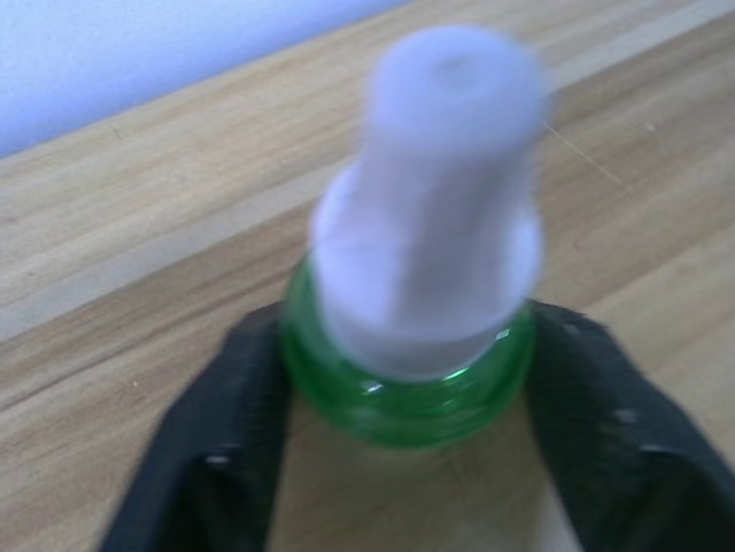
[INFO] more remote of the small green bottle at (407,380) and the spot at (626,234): spot at (626,234)
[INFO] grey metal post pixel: No grey metal post in view
